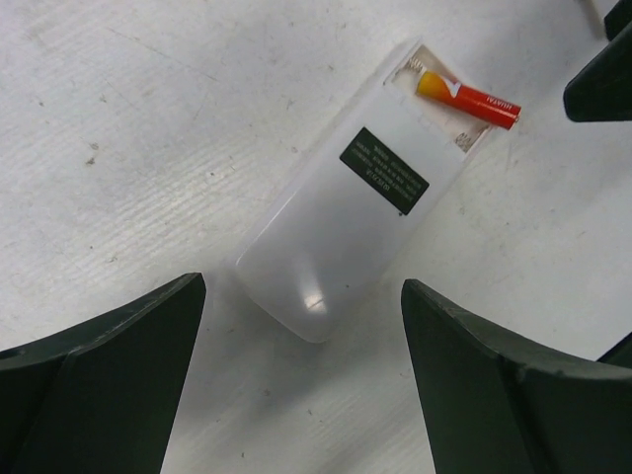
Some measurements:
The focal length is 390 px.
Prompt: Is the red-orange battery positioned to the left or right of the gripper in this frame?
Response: right

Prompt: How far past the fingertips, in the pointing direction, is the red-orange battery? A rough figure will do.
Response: around 7 centimetres

